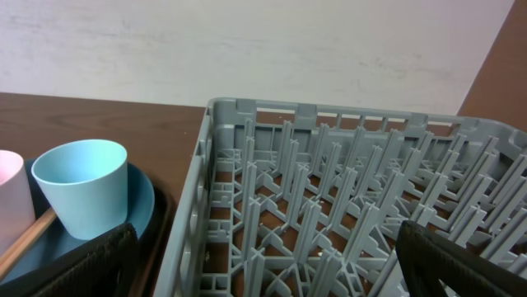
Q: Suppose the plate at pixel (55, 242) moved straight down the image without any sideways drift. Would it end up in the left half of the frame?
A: Yes.
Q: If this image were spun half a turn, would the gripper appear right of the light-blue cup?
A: No.
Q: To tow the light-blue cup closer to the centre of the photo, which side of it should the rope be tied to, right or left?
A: Right.
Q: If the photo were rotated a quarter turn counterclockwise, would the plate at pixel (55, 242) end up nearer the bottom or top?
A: Bottom.
